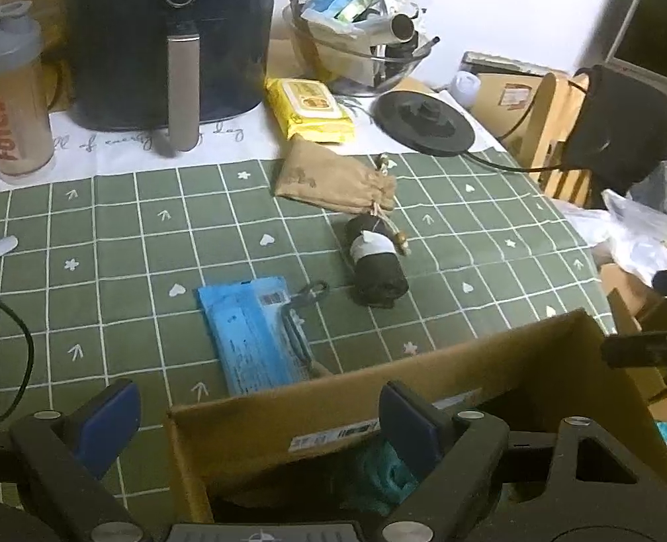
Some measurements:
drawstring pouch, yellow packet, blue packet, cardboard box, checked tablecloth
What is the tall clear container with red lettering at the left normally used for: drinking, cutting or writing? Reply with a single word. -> Drinking
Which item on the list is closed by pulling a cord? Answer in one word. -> Pouch
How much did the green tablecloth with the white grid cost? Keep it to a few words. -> Can't tell from the photo
Let me know how far beyond the cardboard box at [431, 378] the spot at pixel [14, 141] sits along the viewing direction. -> 0.160 m
Compare the depth of the spot at pixel [468, 161] and the spot at pixel [517, 98]; which is closer to the camera? -> The spot at pixel [468, 161]
